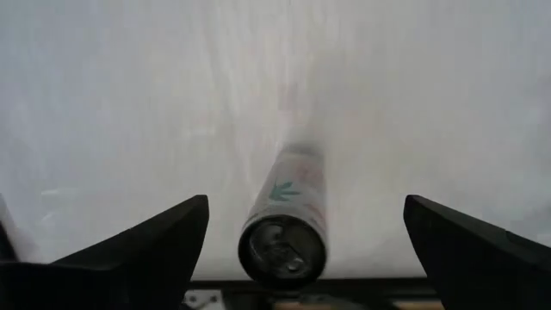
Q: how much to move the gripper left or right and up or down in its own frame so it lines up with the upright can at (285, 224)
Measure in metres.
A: left: 0.006, down: 0.034
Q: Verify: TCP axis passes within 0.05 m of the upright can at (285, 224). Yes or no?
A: yes
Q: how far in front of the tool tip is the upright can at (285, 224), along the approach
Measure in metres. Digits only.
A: 0.038
